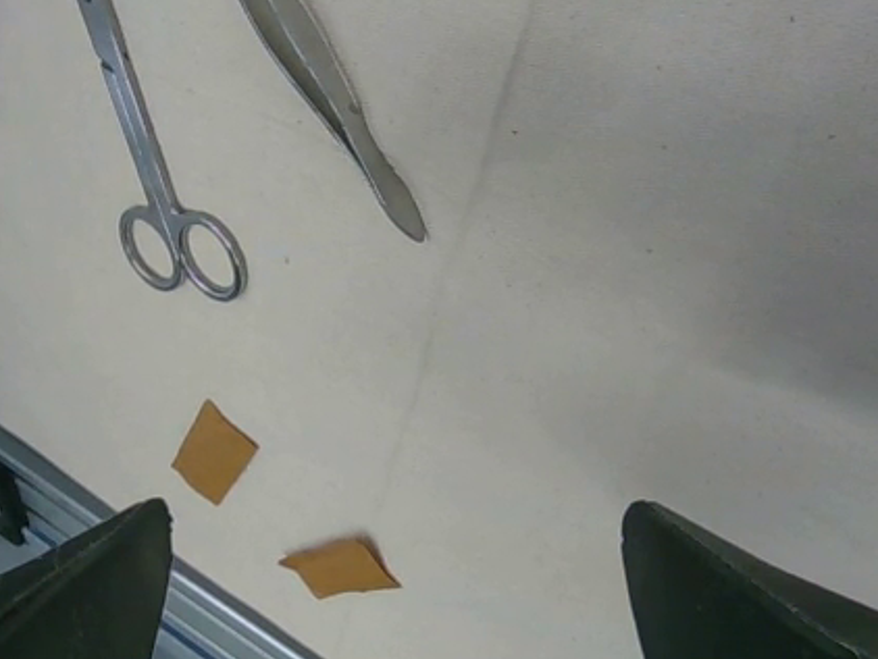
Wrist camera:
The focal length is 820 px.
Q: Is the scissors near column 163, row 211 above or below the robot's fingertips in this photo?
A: above
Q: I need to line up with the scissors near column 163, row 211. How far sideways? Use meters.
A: left by 0.07m
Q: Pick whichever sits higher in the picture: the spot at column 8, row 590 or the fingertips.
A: the fingertips
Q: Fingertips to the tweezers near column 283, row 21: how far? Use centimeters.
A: 11cm
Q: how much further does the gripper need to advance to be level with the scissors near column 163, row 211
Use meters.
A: 0.12m
